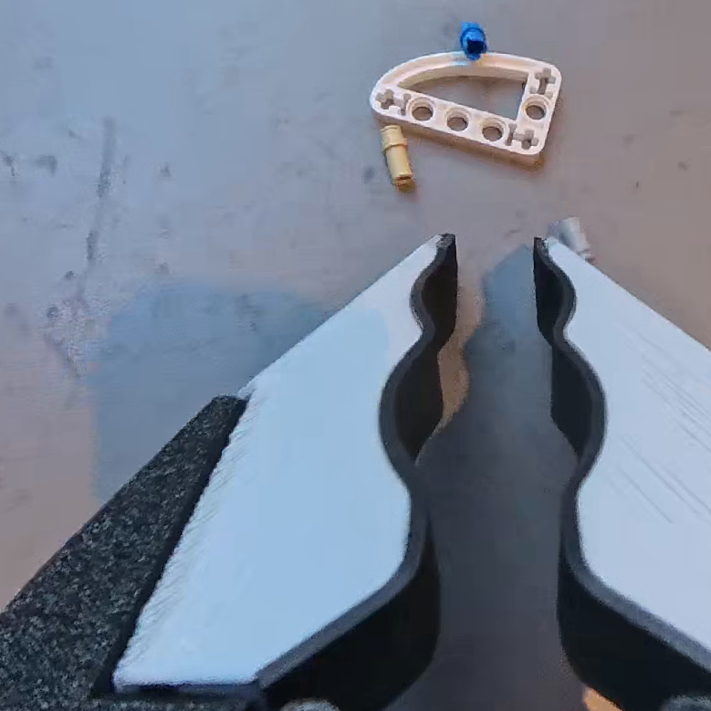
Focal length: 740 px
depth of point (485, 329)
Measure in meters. 0.153 meters.
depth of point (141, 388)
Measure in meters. 0.159 meters.
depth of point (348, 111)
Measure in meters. 0.166 meters.
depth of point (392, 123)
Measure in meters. 0.164 meters.
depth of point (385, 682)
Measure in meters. 0.074 meters.
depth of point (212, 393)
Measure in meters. 0.157 meters.
